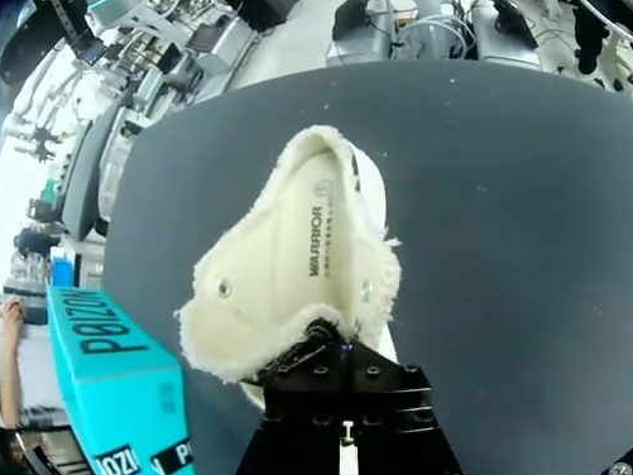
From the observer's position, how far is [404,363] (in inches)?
6.80

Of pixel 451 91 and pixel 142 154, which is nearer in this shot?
pixel 451 91

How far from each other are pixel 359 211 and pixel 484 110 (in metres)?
0.153

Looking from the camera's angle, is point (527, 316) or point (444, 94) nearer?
point (527, 316)

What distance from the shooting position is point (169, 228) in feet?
1.112

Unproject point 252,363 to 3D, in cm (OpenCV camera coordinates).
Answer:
(-3.1, 5.7, 11.1)

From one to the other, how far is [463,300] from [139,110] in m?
3.417

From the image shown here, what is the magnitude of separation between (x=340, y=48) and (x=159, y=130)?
0.729m

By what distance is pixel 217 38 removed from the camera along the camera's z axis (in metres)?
1.365

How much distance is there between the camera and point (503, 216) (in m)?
0.157

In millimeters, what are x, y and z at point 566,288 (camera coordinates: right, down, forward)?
(176, 35, 124)

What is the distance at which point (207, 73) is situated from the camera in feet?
5.218

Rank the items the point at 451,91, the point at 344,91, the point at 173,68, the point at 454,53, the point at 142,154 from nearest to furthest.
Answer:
1. the point at 451,91
2. the point at 344,91
3. the point at 142,154
4. the point at 454,53
5. the point at 173,68

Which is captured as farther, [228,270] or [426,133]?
[426,133]

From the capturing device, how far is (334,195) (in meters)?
0.184

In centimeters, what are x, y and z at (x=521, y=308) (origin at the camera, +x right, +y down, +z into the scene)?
(14.1, 4.9, 14.0)

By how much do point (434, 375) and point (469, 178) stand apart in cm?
15.0

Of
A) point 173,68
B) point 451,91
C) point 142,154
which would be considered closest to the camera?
point 451,91

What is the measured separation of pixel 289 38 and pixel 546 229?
192.8 centimetres

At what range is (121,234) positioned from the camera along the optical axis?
1.449 feet

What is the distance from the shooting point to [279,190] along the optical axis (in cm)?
18.3

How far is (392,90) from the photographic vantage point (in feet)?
0.714

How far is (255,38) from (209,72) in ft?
1.448
